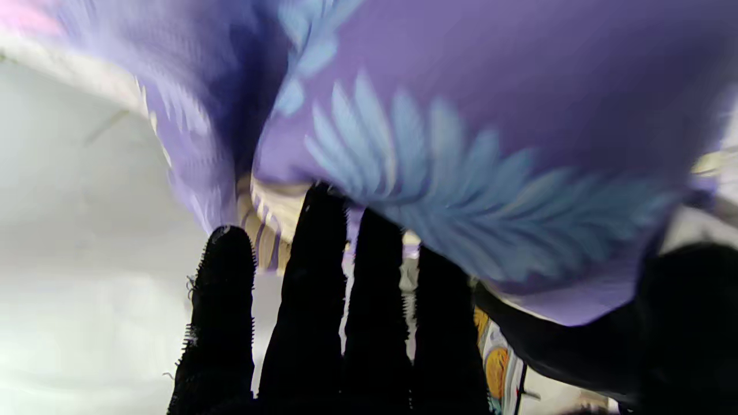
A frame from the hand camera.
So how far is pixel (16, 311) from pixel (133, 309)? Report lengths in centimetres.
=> ~13.9 cm
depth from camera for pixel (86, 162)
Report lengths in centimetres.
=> ~48.4 cm
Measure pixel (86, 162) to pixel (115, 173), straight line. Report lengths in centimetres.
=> ~3.9 cm
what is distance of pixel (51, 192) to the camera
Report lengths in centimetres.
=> ~45.5 cm
